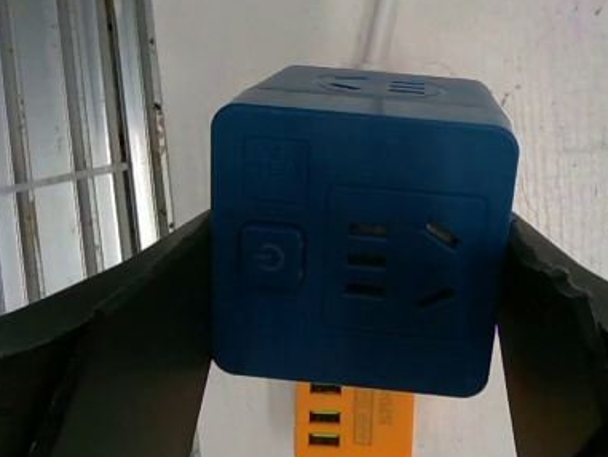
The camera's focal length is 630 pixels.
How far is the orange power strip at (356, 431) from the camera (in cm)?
26.1
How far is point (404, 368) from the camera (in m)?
0.125
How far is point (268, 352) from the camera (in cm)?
12.6
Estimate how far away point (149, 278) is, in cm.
9.9
